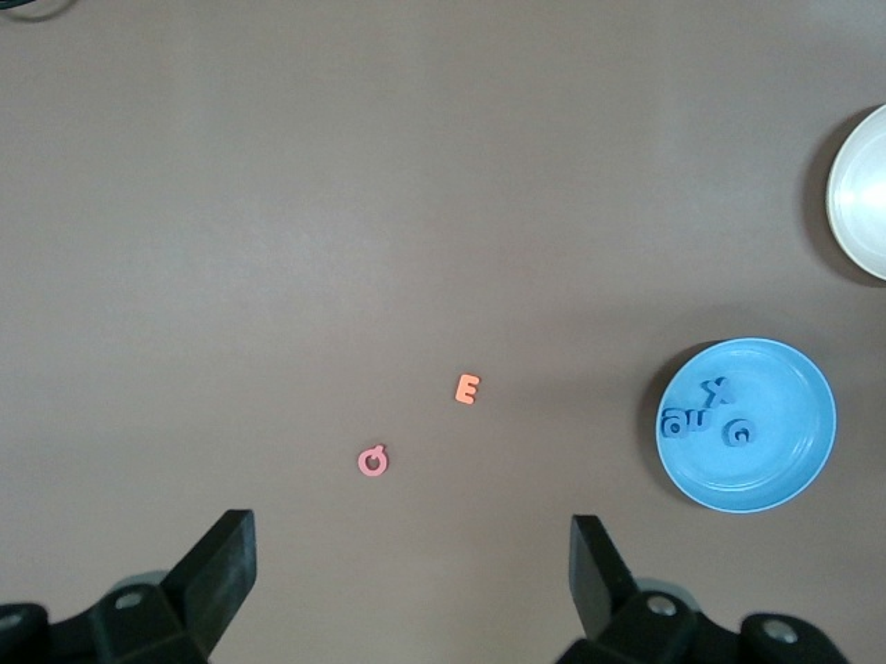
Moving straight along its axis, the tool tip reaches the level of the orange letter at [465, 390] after 44.3 cm.
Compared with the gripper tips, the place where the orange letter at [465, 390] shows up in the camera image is higher.
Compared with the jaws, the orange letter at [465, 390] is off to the right.
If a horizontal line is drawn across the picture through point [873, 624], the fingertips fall above it.
